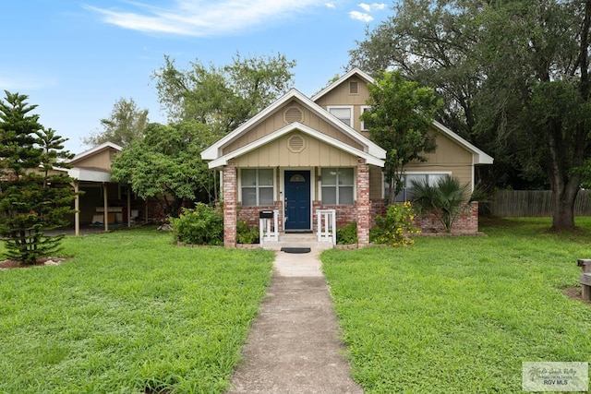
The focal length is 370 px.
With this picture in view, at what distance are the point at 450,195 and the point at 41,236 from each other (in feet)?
38.7

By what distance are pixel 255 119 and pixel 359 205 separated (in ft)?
14.4

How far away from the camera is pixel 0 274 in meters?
7.27

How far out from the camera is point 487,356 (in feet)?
11.7

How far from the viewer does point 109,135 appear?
3572cm

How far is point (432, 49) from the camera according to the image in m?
15.9

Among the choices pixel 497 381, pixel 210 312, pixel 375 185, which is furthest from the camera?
pixel 375 185

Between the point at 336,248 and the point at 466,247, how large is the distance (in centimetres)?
356

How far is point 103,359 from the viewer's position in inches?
139

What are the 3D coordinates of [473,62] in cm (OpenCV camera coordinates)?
(601, -456, 1236)

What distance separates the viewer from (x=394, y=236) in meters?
10.6

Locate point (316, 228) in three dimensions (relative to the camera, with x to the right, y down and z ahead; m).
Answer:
(0.68, 1.02, 11.92)

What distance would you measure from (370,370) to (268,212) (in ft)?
24.6

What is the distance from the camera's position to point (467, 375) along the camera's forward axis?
324 centimetres

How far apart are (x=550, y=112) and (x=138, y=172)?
14.2 meters

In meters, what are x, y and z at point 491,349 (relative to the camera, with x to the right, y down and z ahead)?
(2.00, 1.55, 3.72)

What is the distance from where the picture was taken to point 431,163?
13312 mm

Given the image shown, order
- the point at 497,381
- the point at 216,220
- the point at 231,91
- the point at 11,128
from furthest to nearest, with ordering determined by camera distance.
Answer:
the point at 231,91, the point at 216,220, the point at 11,128, the point at 497,381

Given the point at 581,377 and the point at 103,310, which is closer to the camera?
the point at 581,377

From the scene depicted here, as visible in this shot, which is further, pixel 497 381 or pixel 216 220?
pixel 216 220

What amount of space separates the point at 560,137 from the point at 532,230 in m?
3.67

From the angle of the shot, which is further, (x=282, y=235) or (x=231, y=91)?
(x=231, y=91)

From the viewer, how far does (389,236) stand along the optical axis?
1074 centimetres
